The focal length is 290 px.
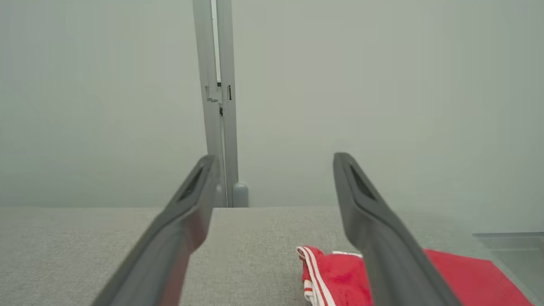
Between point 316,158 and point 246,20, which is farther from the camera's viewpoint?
point 316,158

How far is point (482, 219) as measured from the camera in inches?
32.59

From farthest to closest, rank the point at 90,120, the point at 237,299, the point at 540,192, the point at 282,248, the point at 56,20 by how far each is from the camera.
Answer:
the point at 540,192 → the point at 90,120 → the point at 56,20 → the point at 282,248 → the point at 237,299

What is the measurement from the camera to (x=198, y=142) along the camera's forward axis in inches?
28.11

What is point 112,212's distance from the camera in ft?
1.494

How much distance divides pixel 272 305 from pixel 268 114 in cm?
46.1

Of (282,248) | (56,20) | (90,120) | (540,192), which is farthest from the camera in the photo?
(540,192)

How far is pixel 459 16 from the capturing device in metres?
0.608

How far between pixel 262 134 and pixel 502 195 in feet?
2.214

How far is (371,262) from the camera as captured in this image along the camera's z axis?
0.251ft

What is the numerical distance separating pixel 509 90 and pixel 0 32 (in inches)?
45.92

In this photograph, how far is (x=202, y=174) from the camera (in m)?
0.097

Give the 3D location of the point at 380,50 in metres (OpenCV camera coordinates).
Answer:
(0.241, -0.227, 0.636)

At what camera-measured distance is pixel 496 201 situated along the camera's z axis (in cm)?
80.3

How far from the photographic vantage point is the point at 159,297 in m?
0.062

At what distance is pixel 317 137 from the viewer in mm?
718

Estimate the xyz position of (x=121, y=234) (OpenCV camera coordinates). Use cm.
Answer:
(-21.0, 11.4, 40.4)

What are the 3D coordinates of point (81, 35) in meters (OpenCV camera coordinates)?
(-0.413, -0.255, 0.600)

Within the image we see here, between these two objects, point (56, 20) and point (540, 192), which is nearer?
point (56, 20)

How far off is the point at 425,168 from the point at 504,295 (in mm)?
521

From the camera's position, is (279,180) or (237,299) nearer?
(237,299)

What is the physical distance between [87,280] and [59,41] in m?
0.544

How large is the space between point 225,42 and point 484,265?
577mm
